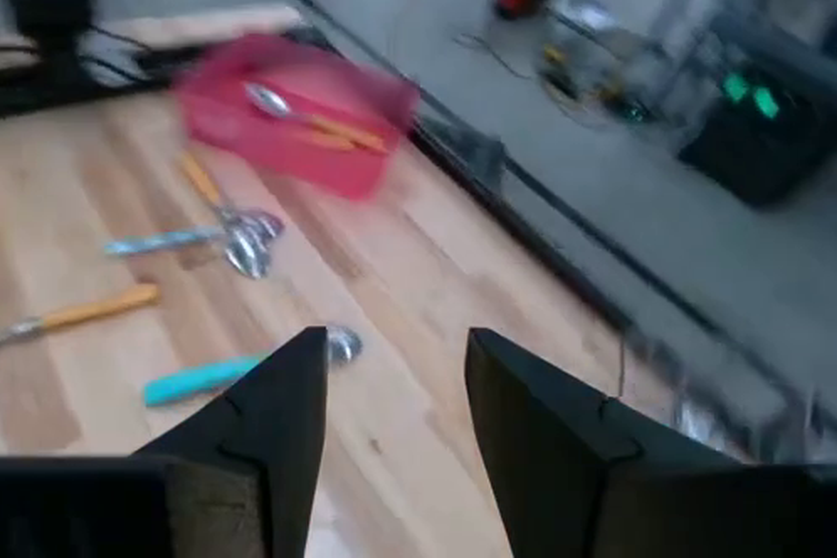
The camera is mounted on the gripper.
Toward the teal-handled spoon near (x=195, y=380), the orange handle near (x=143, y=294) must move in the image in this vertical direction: down.
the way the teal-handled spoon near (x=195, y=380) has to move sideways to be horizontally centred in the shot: right.
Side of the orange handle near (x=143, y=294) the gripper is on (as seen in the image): right
